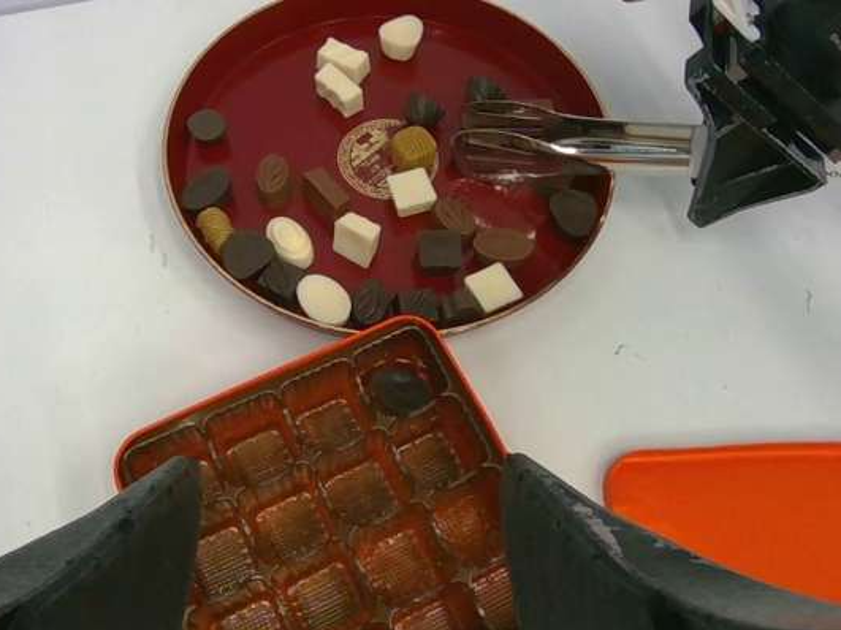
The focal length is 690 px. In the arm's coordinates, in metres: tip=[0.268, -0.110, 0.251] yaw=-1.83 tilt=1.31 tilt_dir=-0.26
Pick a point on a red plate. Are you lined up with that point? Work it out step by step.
Red plate: at (251, 78)
Going straight down, the gripper lands at: (352, 591)
Error right in the image ≈ -0.075 m
Error up in the image ≈ 0.364 m
Image right, in the arm's axes = (cos(yaw), sin(yaw)) = (cos(-1.83), sin(-1.83)) = (-0.256, -0.967)
Image up, in the arm's axes = (-sin(yaw), cos(yaw)) = (0.967, -0.256)
Move = error right × image right + error up × image up = -0.075 × (-0.256, -0.967) + 0.364 × (0.967, -0.256) = (0.371, -0.021) m
Goal = tip + move = (0.268, -0.110) + (0.371, -0.021) = (0.639, -0.131) m
Length of the move = √(0.371² + (-0.021)²) = 0.372 m
Lined up (within 0.02 m)? 0.372 ≥ 0.02, so no
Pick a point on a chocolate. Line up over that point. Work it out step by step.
Chocolate: at (274, 170)
Going straight down, the gripper lands at: (352, 591)
Error right in the image ≈ -0.052 m
Error up in the image ≈ 0.270 m
Image right, in the arm's axes = (cos(yaw), sin(yaw)) = (cos(-1.83), sin(-1.83)) = (-0.256, -0.967)
Image up, in the arm's axes = (-sin(yaw), cos(yaw)) = (0.967, -0.256)
Move = error right × image right + error up × image up = -0.052 × (-0.256, -0.967) + 0.270 × (0.967, -0.256) = (0.274, -0.019) m
Goal = tip + move = (0.268, -0.110) + (0.274, -0.019) = (0.542, -0.129) m
Length of the move = √(0.274² + (-0.019)²) = 0.275 m
Lined up before moving (within 0.02 m)? 0.275 ≥ 0.02, so no
